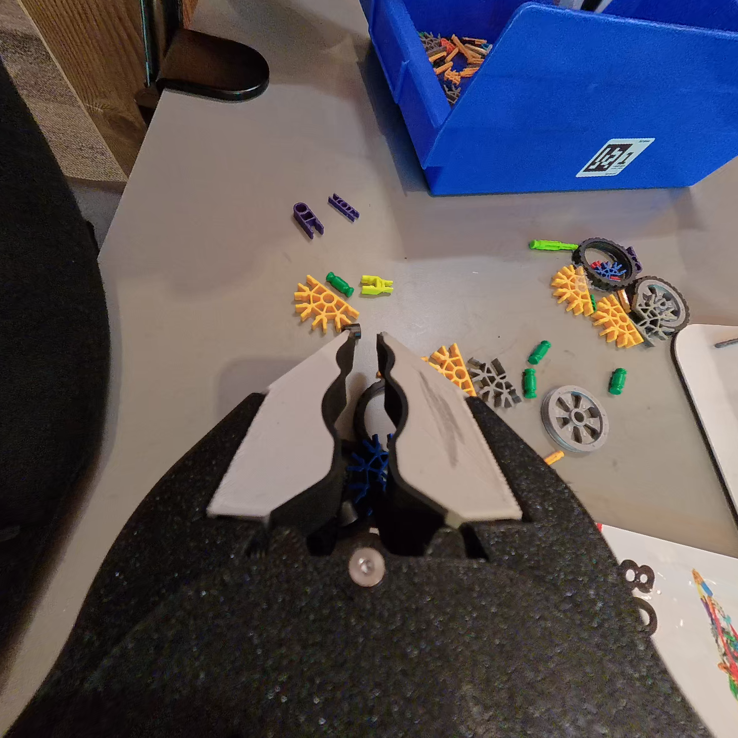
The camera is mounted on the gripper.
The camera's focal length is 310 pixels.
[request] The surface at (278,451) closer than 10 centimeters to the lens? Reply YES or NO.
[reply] YES.
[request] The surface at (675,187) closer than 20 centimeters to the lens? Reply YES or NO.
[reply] NO.
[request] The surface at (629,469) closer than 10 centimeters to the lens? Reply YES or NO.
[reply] NO.
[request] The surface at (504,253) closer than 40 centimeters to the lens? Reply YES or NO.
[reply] YES.
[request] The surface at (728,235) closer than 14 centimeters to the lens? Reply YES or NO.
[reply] NO.
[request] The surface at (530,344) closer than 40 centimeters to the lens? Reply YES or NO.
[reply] YES.
